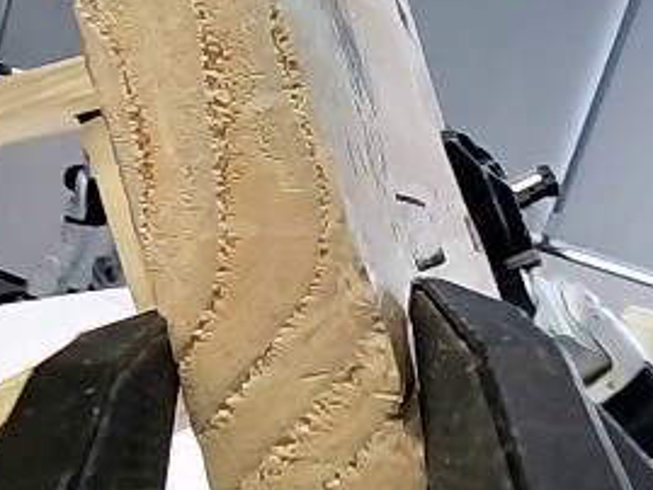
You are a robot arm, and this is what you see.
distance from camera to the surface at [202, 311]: 9 centimeters
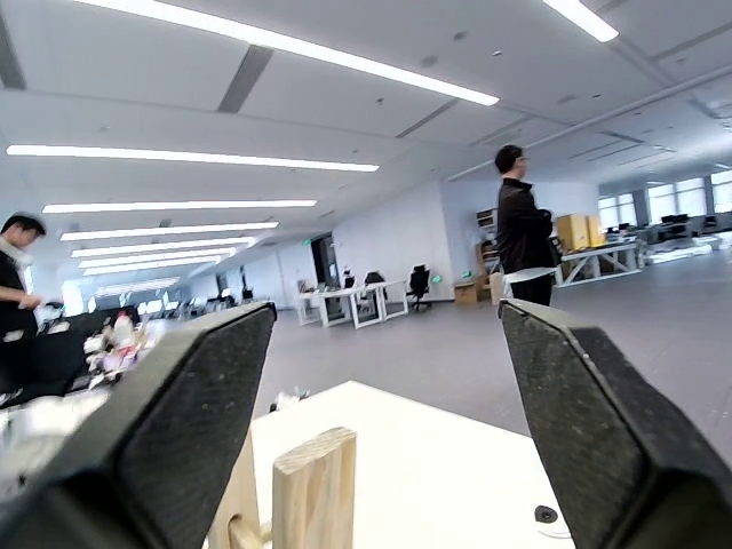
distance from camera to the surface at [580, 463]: 7 centimeters
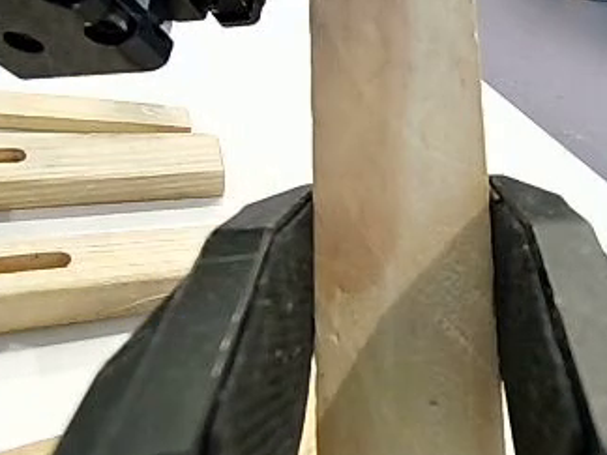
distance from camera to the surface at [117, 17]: 12 centimeters
